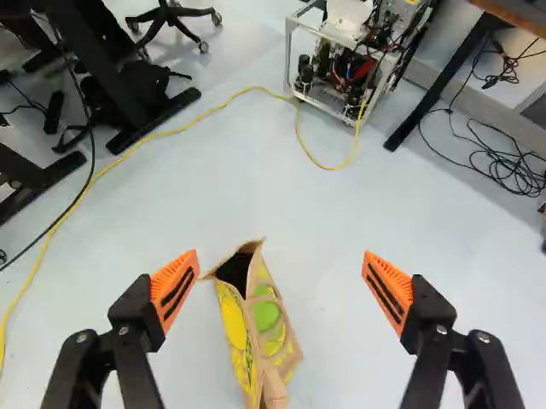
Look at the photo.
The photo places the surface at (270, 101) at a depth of 121.7 cm.
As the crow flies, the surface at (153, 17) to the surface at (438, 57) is 183.5 cm.
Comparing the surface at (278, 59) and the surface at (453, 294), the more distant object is the surface at (278, 59).
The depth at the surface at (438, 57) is 108.2 cm.
